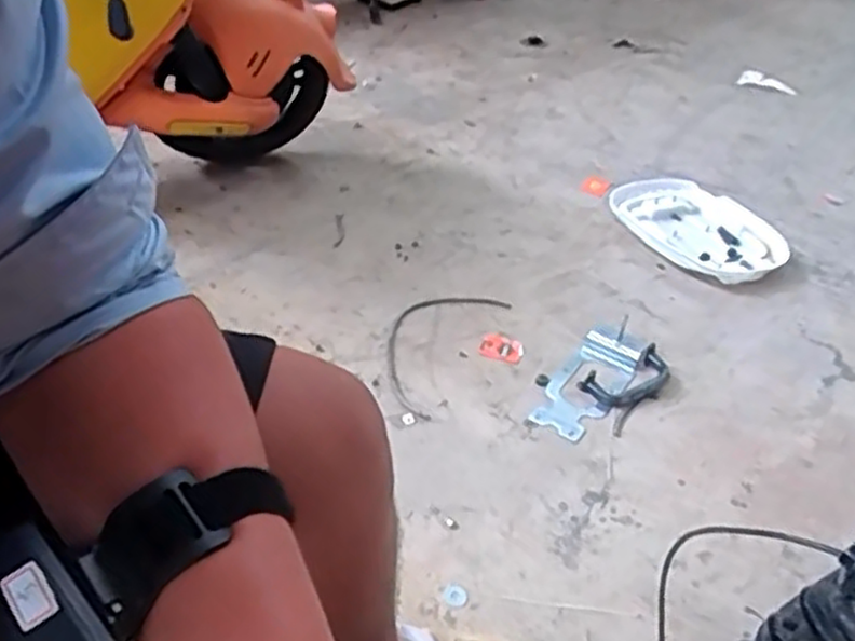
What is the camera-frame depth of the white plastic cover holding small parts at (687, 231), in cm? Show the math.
Opposite edges: (610, 189), (782, 266)
Real size parallel to the image plane: about 40.0 cm
Apparent size = sqrt((782 - 610)^2 + (266 - 189)^2) = 188 px
Focal length: about 770 px
Depth = focal length * real size / apparent size = 770 * 40.0 / 188 = 163.8 cm
